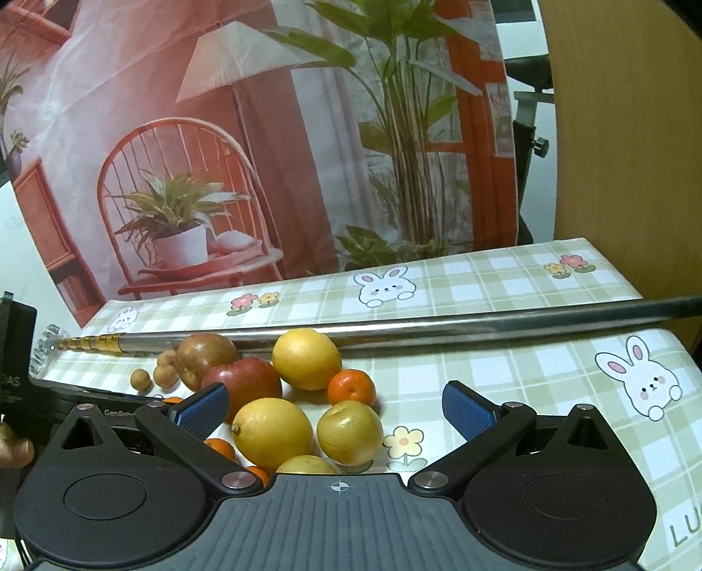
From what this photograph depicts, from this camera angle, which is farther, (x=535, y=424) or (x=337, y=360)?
(x=337, y=360)

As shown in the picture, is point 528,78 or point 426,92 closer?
point 426,92

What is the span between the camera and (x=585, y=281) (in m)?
0.323

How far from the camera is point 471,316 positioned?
0.287 meters

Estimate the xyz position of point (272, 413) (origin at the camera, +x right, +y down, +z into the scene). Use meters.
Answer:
(-0.046, 0.074, 0.217)

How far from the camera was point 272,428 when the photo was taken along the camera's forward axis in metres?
0.210

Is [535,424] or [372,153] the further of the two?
[372,153]

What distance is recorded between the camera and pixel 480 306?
1.111 ft

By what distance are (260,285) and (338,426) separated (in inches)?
13.07

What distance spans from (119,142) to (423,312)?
67.7 centimetres

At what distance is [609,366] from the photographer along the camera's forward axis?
22.1 centimetres

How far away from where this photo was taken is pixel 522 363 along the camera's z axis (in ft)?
0.849

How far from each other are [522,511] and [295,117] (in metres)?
0.610

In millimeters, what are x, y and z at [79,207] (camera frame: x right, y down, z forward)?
(-631, -244, 588)

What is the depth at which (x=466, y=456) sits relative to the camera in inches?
2.52

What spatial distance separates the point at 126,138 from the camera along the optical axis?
510mm

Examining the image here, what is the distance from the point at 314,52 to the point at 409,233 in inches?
15.58
